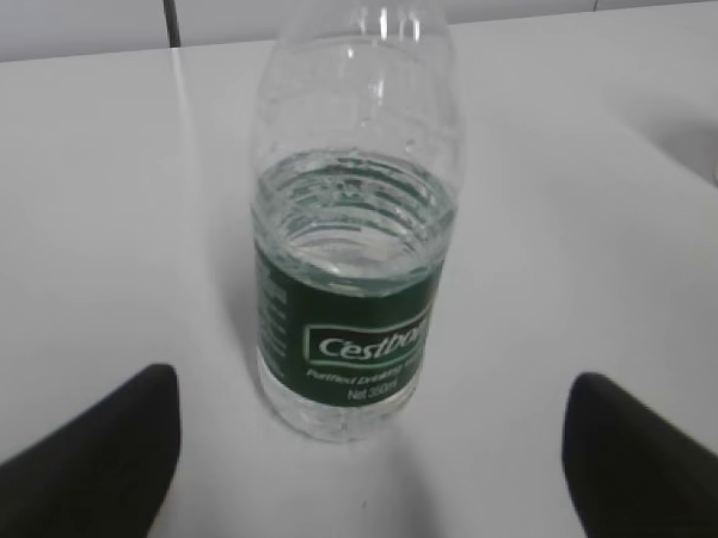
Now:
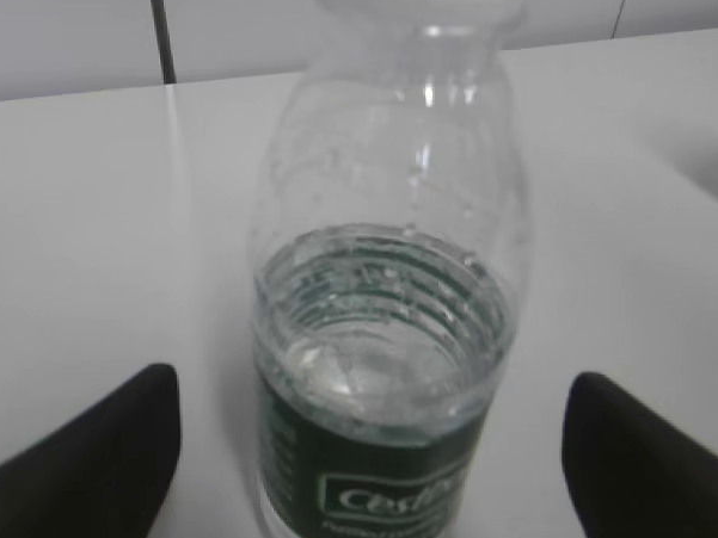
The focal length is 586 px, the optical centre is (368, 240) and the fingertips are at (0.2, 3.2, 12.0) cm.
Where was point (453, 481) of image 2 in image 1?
[408, 337]
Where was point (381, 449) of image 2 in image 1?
[351, 298]
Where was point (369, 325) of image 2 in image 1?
[350, 231]
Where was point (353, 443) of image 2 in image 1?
[329, 294]
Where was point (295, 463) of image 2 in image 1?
[286, 321]
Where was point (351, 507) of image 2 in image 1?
[329, 354]
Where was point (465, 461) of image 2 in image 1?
[418, 320]
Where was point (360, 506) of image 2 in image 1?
[335, 353]
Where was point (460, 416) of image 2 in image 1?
[412, 276]
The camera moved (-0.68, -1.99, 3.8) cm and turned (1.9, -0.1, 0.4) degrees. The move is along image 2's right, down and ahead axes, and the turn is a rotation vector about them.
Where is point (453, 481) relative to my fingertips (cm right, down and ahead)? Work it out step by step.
Same point in image 1: (408, 337)
Lens distortion: small
With the camera's turn undone = (408, 337) rotated by (-1.9, 0.1, -0.4) degrees = (410, 357)
Shift in y = 357 - 481 = -124 px
Pixels from centre = 357 - 240 = 117 px
Depth = (focal length · move down - pixels from centre · move ahead) / shift = (586 · (-1.99) - 117 · 3.8) / (-124) = (-1166.14 - 444.6) / (-124) = -1610.74 / (-124) = 13.0 cm
Right of the camera = (x - centre x) · depth / focal length = (453 - 368) · 13.0 / 586 = 1.9 cm
Down from the camera = (y - centre y) · depth / focal length = (481 - 240) · 13.0 / 586 = 5.3 cm
Offset = (right, down, depth) - fingertips = (1.9, 5.3, 13.0) - (0.2, 3.2, 12.0) = (1.7, 2.1, 1.0) cm
Would the fingertips close on that exact spot? no
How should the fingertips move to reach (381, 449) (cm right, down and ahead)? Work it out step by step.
Same point in image 1: (351, 298)
Lens distortion: small
With the camera's turn undone = (351, 298) rotated by (-1.9, 0.1, -0.4) degrees = (352, 318)
Shift in y = 318 - 449 = -131 px
Pixels from centre = 318 - 240 = 78 px
Depth = (focal length · move down - pixels from centre · move ahead) / shift = (586 · (-1.99) - 78 · 3.8) / (-131) = (-1166.14 - 296.4) / (-131) = -1462.54 / (-131) = 11.2 cm
Right of the camera = (x - centre x) · depth / focal length = (381 - 368) · 11.2 / 586 = 0.2 cm
Down from the camera = (y - centre y) · depth / focal length = (449 - 240) · 11.2 / 586 = 4.0 cm
Offset = (right, down, depth) - fingertips = (0.2, 4.0, 11.2) - (0.2, 3.2, 12.0) = (0.0, 0.8, -0.8) cm
Would the fingertips close on that exact spot? yes
